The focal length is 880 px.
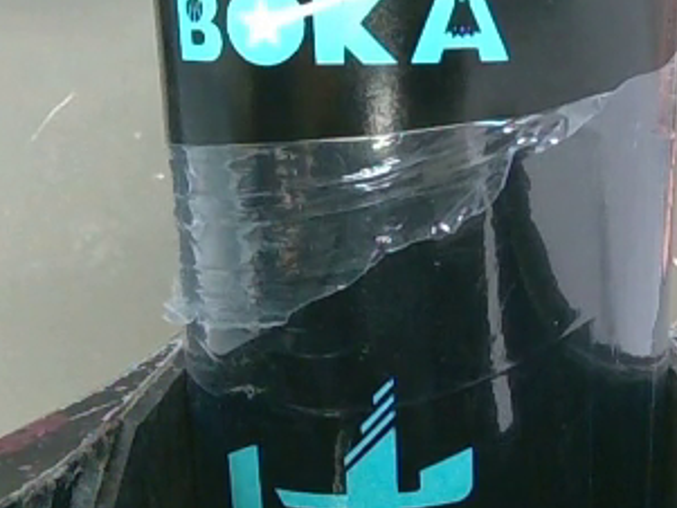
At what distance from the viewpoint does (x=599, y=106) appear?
86mm

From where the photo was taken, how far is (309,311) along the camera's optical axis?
9.2 cm

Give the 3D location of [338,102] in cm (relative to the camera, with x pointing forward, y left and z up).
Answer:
(8.5, 0.0, 1.5)

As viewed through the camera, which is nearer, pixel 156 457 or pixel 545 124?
pixel 545 124

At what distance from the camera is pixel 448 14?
0.080 meters

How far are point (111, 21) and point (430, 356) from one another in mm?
350

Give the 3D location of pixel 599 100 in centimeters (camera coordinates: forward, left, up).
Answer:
(8.6, -2.6, 1.5)

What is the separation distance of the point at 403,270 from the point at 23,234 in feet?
0.964

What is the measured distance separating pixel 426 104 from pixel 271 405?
37mm

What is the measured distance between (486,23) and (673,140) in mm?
31

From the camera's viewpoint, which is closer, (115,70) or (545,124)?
(545,124)

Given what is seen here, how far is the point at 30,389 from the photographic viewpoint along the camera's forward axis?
0.330 metres

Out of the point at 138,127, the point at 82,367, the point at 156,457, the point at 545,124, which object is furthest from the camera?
the point at 138,127

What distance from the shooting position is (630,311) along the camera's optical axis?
0.319 feet

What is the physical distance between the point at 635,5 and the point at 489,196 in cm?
2.4

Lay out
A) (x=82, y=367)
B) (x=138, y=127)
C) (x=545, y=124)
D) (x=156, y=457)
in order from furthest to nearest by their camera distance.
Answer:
(x=138, y=127) > (x=82, y=367) > (x=156, y=457) > (x=545, y=124)

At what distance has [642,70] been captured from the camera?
87mm

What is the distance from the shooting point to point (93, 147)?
37.5 cm

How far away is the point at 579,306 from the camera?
3.62 inches

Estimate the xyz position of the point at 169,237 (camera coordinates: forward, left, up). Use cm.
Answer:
(36.4, 6.6, 0.7)

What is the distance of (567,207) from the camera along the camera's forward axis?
8.8 cm

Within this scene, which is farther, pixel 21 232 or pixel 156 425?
pixel 21 232

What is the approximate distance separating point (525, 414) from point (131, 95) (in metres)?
0.325
